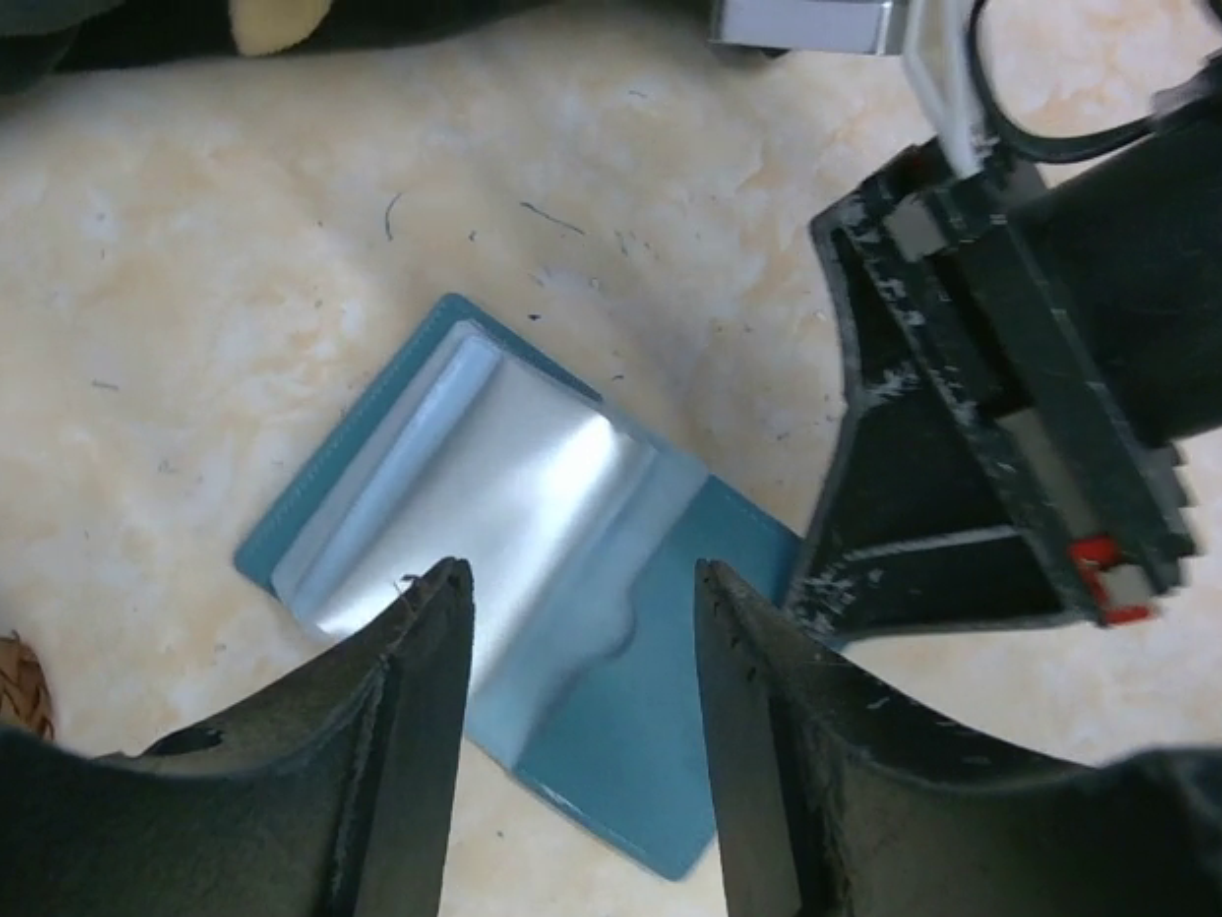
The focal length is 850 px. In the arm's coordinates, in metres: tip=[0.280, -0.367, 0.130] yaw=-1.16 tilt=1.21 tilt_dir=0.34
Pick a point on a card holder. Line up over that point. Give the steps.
Card holder: pixel (638, 758)
Going straight down, the gripper lands at: (515, 651)
Gap right in the picture ≈ 0.036 m
Gap up in the picture ≈ -0.029 m
Picture right, in the arm's axes = (cos(yaw), sin(yaw)) = (cos(-1.16), sin(-1.16)) = (0.399, -0.917)
Picture up, in the arm's axes = (-sin(yaw), cos(yaw)) = (0.917, 0.399)
Move = gap right × picture right + gap up × picture up = 0.036 × (0.399, -0.917) + (-0.029) × (0.917, 0.399) = (-0.012, -0.045) m
Target = tip + move = (0.280, -0.367) + (-0.012, -0.045) = (0.268, -0.412) m
Distance to move = √((-0.012)² + (-0.045)²) = 0.047 m
Lined up already (within 0.02 m)? 0.047 ≥ 0.02, so no
